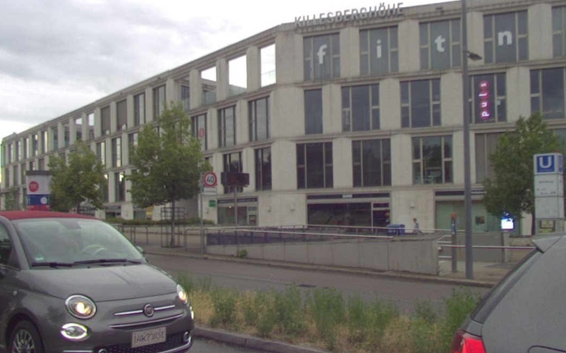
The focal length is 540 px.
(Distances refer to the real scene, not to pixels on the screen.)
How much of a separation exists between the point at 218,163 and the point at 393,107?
52.2ft

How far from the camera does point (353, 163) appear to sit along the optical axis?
3968 centimetres

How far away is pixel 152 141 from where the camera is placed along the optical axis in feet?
78.9

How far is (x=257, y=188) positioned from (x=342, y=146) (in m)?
7.93

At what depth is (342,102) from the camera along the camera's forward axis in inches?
1585

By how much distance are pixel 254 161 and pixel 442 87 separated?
49.8ft

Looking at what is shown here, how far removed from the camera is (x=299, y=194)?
40204 millimetres

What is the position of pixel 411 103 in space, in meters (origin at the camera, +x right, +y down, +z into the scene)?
(9.07, -5.06, 38.91)

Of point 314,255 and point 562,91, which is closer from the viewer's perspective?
point 314,255

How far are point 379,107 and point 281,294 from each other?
1162 inches

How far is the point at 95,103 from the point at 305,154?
36.1 m

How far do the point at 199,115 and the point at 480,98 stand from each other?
24.1m

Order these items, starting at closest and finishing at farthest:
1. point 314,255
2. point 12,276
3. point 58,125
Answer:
point 12,276, point 314,255, point 58,125

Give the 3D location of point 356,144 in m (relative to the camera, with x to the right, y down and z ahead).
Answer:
(5.43, -2.28, 40.12)

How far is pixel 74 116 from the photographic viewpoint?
233ft

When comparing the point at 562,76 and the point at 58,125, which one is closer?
the point at 562,76

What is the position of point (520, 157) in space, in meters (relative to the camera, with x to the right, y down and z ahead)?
(11.65, -0.90, 26.91)

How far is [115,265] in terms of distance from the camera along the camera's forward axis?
16.6 ft

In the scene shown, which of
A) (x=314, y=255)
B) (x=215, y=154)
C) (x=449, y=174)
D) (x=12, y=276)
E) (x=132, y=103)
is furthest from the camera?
(x=132, y=103)

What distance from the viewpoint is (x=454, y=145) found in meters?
37.6

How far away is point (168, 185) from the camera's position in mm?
24246

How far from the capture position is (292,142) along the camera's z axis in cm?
4076
